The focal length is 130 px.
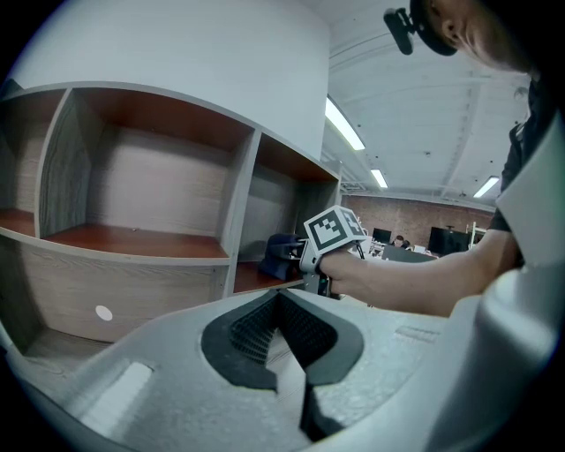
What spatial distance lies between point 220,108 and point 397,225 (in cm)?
568.5

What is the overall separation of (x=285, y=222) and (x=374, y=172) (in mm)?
3392

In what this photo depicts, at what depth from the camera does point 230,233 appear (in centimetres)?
19.9

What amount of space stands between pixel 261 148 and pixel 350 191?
223.74 inches

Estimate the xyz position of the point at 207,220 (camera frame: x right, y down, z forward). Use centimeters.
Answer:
(-16.3, -0.8, 27.6)

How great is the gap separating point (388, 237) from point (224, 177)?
5.148 m

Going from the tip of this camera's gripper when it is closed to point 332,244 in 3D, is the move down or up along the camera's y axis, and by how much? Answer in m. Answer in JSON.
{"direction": "up", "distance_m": 0.021}

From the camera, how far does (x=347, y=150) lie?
2664 mm

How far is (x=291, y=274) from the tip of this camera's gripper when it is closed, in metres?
0.216

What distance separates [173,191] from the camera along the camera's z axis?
22.5cm

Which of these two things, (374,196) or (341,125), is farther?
(374,196)

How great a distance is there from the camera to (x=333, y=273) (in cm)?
20.2

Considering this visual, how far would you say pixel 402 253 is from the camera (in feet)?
5.050

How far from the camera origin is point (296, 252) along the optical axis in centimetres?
26.0

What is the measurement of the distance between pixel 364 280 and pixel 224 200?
0.925 ft

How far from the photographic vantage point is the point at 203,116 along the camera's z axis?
15.0 cm

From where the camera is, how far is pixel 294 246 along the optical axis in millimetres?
260

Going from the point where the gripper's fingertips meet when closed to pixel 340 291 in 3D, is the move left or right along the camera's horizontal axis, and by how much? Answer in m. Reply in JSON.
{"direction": "right", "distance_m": 0.092}

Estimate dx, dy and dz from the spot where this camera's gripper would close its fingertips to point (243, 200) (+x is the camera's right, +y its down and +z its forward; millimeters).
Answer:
(-63, -87, 80)

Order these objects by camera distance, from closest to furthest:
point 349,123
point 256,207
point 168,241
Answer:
point 168,241
point 256,207
point 349,123

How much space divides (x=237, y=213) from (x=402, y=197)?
5677mm

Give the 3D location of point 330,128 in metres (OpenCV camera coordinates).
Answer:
(0.920, -1.780, 2.085)

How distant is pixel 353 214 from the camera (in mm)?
231

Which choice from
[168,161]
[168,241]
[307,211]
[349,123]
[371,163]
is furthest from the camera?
[371,163]

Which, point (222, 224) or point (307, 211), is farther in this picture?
point (307, 211)

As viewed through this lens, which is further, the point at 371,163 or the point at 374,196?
the point at 374,196

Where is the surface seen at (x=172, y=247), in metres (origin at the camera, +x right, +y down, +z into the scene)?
(-0.166, 0.036, 0.170)
